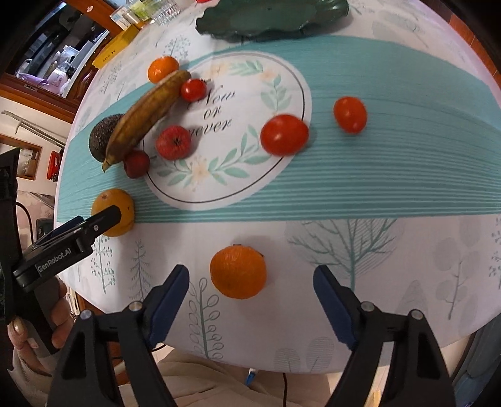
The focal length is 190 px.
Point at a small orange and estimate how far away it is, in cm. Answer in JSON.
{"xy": [237, 267], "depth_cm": 12.1}
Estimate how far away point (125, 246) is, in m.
0.196
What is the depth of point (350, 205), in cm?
13.1
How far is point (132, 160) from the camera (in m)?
0.169
